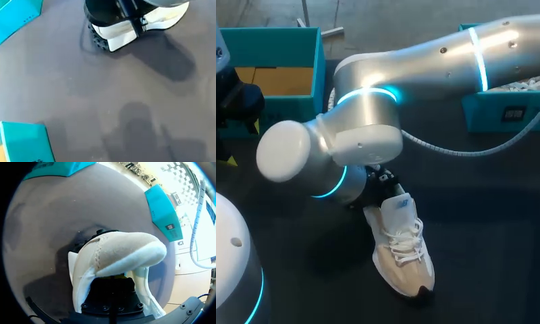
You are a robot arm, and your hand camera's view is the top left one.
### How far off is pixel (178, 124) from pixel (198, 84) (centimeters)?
10.8 centimeters.

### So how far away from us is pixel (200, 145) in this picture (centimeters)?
24.0 centimeters.

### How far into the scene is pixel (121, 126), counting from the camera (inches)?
11.4 inches.

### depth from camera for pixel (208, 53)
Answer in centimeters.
30.4 centimeters.

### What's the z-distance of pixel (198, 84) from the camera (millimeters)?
284 millimeters.

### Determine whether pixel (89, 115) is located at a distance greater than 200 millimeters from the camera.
Yes.

